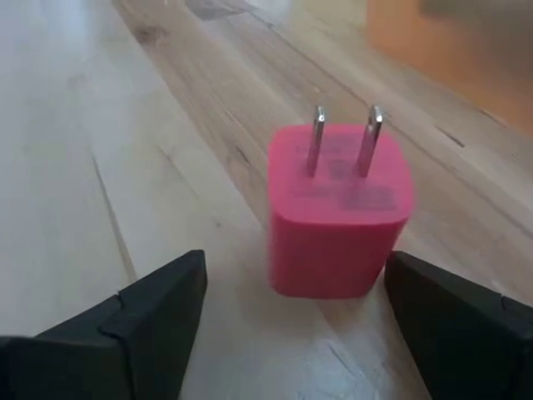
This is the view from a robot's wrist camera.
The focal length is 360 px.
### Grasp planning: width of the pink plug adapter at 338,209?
0.031 m

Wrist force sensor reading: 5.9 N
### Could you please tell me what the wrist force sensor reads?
5.9 N

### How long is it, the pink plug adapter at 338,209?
0.049 m.

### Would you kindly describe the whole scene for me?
A pink plug adapter sits on a light wooden surface with its two metal prongs pointing upward. Two dark gripper fingers reach in from the bottom of the view, one on either side of it. A blurry orange object is partly visible in the top right corner.

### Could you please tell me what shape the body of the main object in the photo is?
Its body is roughly a cube with rounded corners.

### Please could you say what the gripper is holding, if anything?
It doesn't appear to be holding anything.

